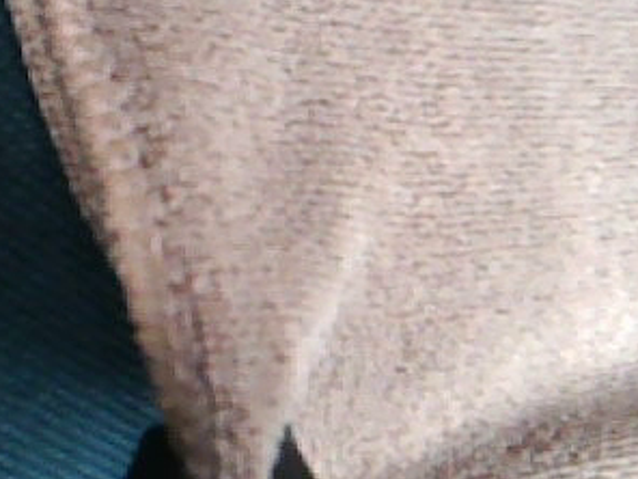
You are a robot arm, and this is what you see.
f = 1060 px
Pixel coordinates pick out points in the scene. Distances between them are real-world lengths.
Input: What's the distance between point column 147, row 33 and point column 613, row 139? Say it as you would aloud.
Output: Eight centimetres
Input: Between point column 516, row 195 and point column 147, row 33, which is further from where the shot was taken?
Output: Point column 516, row 195
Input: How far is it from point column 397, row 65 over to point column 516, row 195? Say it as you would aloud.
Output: Three centimetres
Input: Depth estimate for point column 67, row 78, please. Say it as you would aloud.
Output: Eleven centimetres
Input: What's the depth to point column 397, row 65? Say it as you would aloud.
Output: Fourteen centimetres
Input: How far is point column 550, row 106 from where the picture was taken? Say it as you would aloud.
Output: Sixteen centimetres
